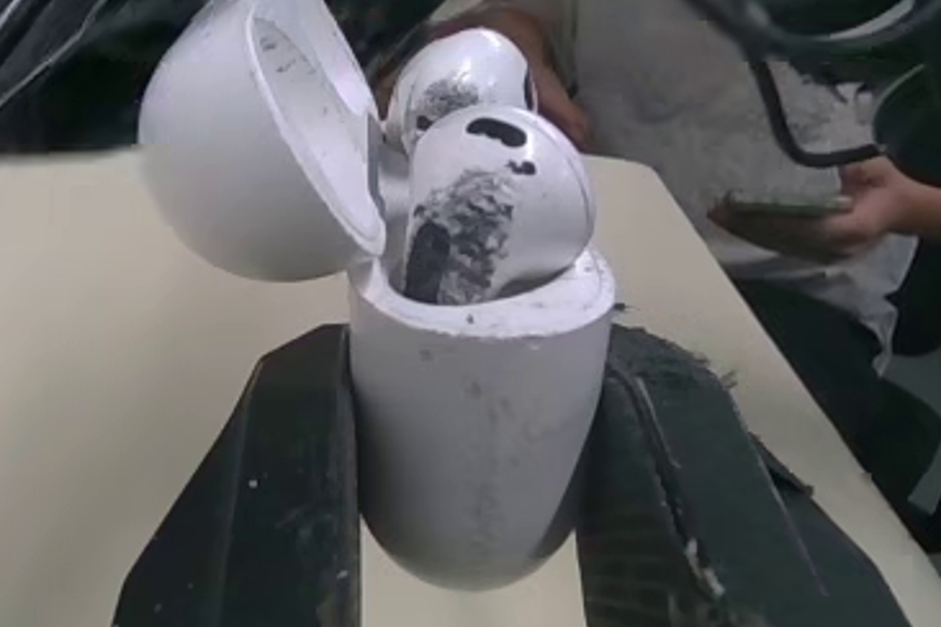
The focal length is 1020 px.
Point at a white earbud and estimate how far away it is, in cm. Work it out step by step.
Pixel: (500, 222)
Edge pixels: (494, 300), (508, 108)
Apparent size = sqrt((508 - 494)**2 + (300 - 108)**2) = 193 px
Real size ~ 1.4 cm
Depth = focal length * real size / apparent size = 1020 * 1.4 / 193 = 7.4 cm
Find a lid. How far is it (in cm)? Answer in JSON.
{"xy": [260, 137], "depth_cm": 7.3}
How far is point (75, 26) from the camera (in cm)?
10.4
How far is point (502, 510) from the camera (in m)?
0.078
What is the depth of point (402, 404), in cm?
7.6
